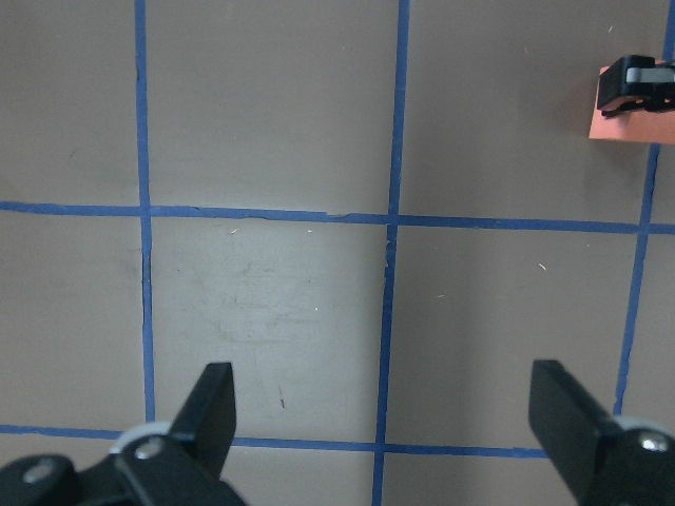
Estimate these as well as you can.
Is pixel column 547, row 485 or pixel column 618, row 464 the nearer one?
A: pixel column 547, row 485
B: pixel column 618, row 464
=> B
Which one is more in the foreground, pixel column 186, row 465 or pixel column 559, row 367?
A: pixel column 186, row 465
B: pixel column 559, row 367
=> A
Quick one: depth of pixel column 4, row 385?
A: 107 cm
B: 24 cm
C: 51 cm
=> C
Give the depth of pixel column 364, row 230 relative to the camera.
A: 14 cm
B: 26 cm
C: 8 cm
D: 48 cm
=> D
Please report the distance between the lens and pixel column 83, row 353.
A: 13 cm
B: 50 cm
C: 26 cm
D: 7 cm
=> B
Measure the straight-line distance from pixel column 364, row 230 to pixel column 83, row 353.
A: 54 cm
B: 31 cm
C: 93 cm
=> B
